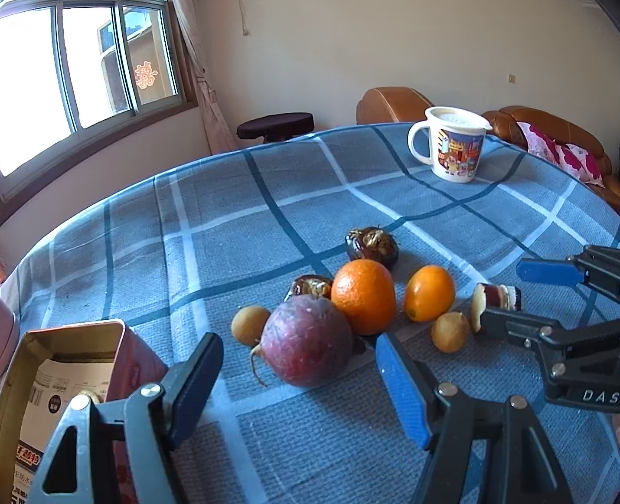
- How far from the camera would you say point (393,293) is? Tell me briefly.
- Point (393,293) sits about 15.9 centimeters away.
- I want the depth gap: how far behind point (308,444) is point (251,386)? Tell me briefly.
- Looks like 2.9 centimeters.
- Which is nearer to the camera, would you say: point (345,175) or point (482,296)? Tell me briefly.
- Should be point (482,296).
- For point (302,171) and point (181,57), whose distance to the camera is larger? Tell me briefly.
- Point (181,57) sits farther back.
